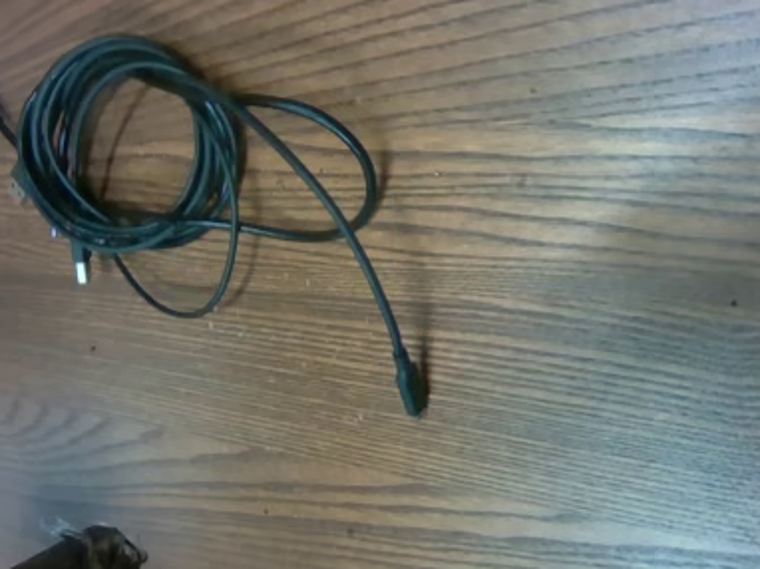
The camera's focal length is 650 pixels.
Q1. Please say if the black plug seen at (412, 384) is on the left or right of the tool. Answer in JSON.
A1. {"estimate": "left"}

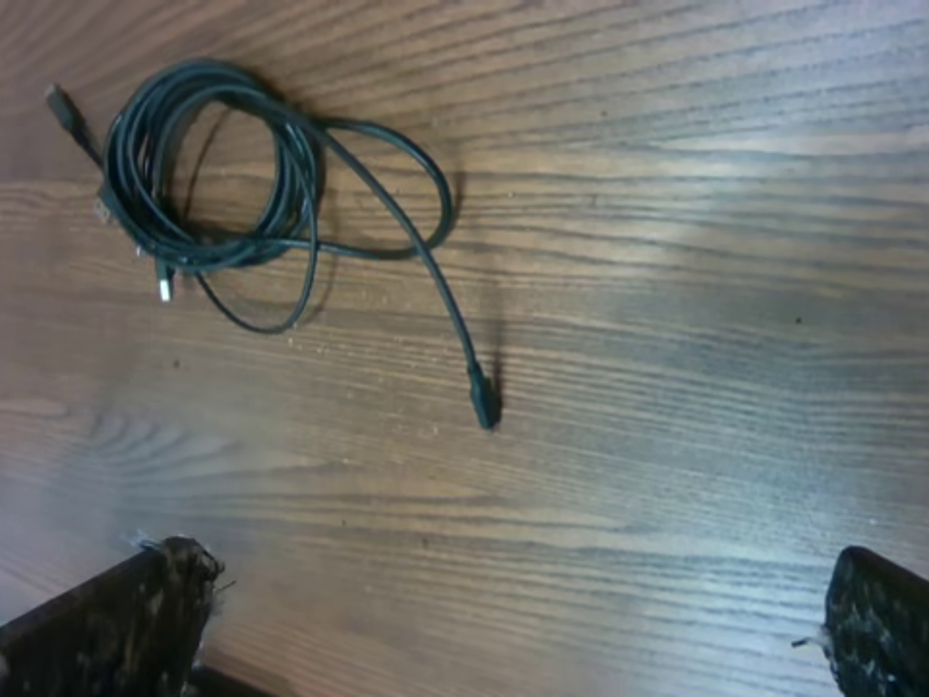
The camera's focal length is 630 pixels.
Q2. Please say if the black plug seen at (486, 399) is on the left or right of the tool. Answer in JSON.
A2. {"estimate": "left"}

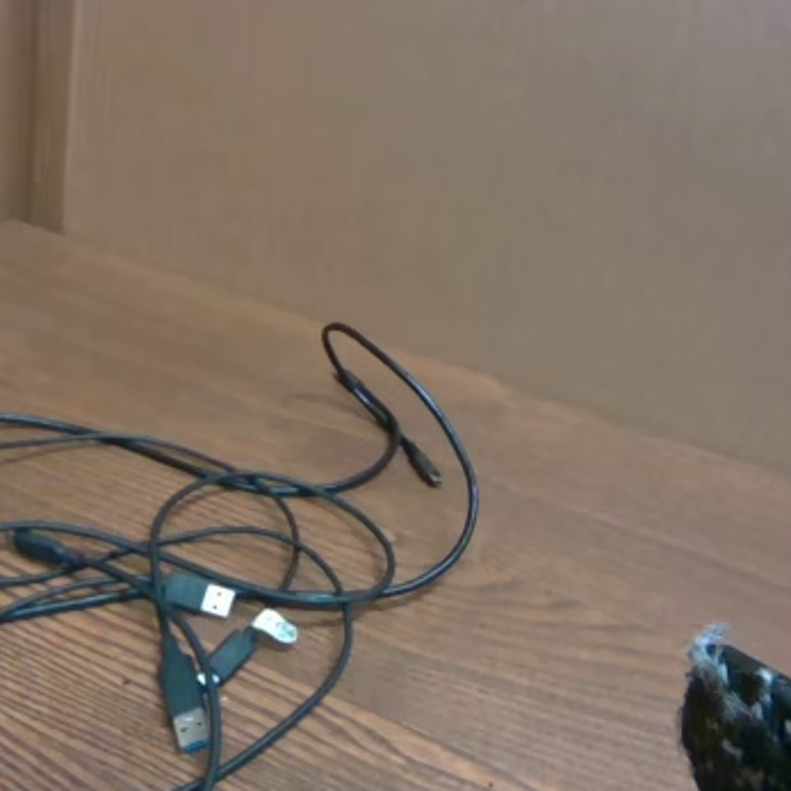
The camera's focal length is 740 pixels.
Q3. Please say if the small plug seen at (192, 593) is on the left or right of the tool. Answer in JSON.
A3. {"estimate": "left"}

